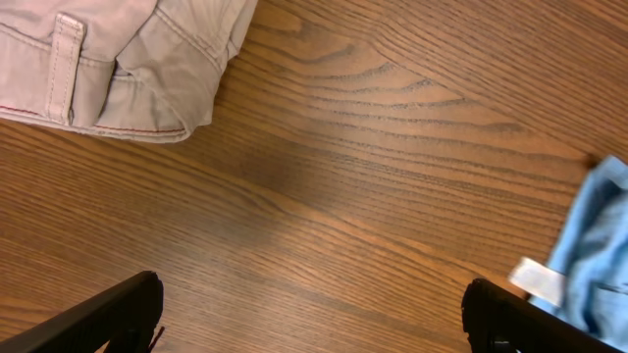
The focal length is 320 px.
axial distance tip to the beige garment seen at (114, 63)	11cm
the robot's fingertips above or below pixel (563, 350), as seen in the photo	above
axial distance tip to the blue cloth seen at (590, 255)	15cm
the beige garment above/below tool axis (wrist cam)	up: 5cm
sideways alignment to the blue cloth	right: 24cm
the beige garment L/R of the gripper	left
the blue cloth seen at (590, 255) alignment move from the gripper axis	right: 24cm / down: 11cm
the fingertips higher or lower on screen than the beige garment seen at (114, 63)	lower
